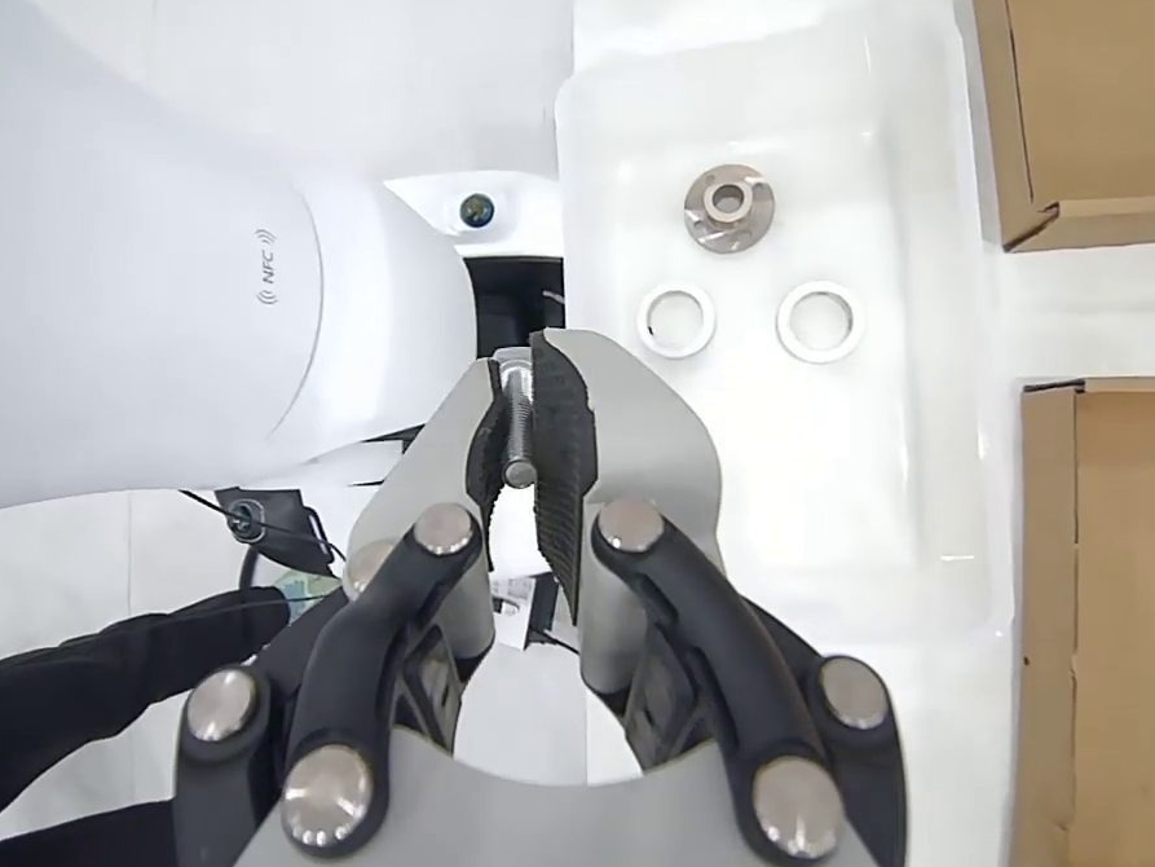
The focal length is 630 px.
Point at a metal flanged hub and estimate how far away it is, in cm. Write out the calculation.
Pixel: (727, 202)
Endpoints: (684, 209), (774, 209)
Size in pixels = 774 − 684 = 90 px
True size ≈ 5.6 cm
Depth = focal length × true size ÷ size in pixels = 630 × 5.6 ÷ 90 = 39.2 cm
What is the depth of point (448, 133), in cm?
117.2
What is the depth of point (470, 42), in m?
1.165
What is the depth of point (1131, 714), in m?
0.319
